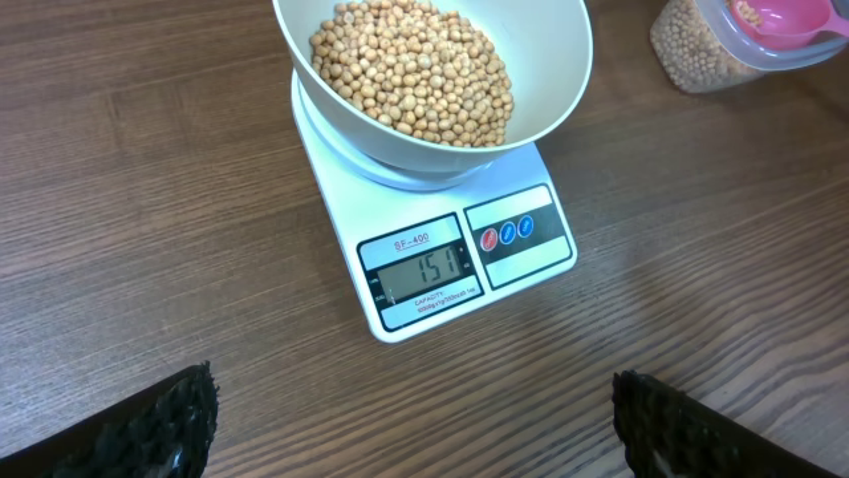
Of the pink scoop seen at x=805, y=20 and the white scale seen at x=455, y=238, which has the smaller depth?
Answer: The white scale.
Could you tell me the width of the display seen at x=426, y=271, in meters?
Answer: 0.020 meters
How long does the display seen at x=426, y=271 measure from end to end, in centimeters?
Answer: It's about 4.9 centimeters long.
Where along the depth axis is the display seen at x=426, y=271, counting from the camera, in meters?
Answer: Maybe 0.262 meters.
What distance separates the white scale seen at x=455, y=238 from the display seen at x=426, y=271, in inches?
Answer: Straight line: 1.1 inches.
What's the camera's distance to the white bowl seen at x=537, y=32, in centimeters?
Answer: Approximately 26.4 centimeters.
